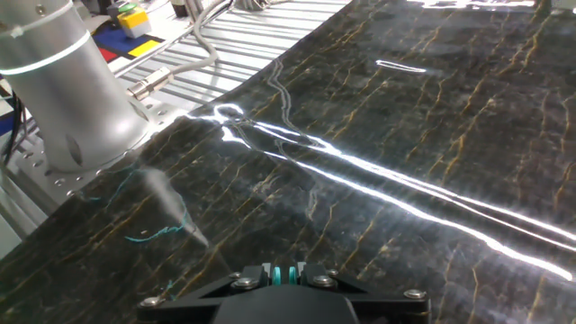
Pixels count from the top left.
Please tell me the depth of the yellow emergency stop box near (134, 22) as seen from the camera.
126.3 cm

